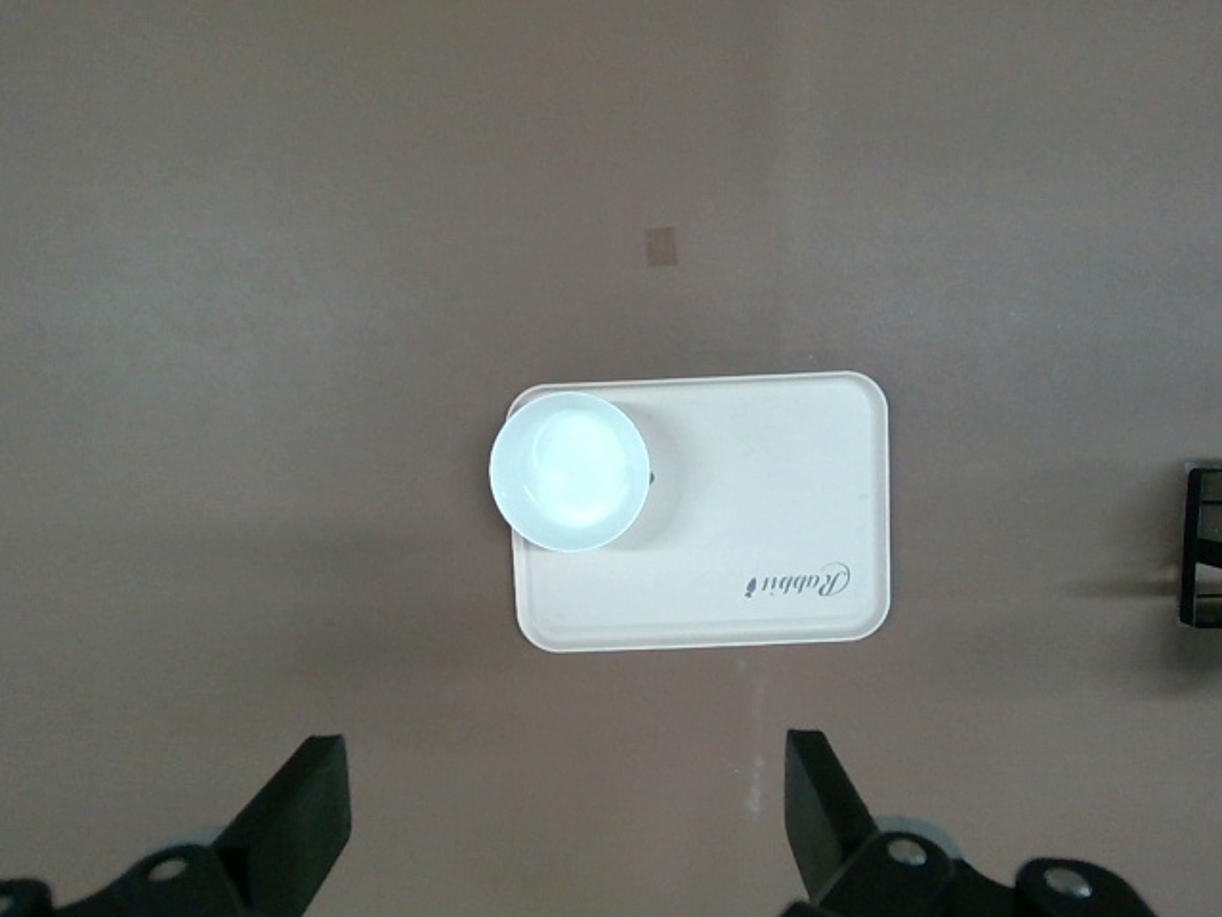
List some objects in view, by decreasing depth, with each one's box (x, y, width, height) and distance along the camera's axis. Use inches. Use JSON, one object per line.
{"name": "white rectangular tray", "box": [512, 373, 378, 278], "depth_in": 23.7}
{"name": "white bowl", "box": [489, 392, 162, 160], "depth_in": 23.0}

